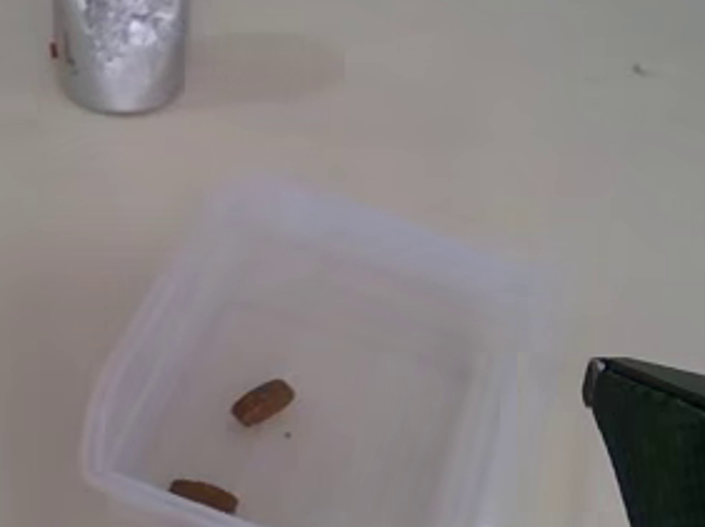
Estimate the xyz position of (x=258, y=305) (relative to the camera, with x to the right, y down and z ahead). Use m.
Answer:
(-0.031, 0.013, 0.325)

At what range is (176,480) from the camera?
0.267 metres

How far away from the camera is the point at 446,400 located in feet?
1.024

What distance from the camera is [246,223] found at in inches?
13.95

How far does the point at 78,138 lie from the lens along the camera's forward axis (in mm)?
373

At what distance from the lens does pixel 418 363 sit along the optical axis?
32.1 centimetres

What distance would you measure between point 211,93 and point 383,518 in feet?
0.658

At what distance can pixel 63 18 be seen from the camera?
0.363 meters

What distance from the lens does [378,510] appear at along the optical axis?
0.279 m

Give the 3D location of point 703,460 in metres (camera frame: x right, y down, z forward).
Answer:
(0.028, 0.016, 0.087)

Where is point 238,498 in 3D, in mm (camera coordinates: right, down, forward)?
(-31, 64, 272)

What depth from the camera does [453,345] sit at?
329 mm

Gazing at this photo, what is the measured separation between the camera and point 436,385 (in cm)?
31.6
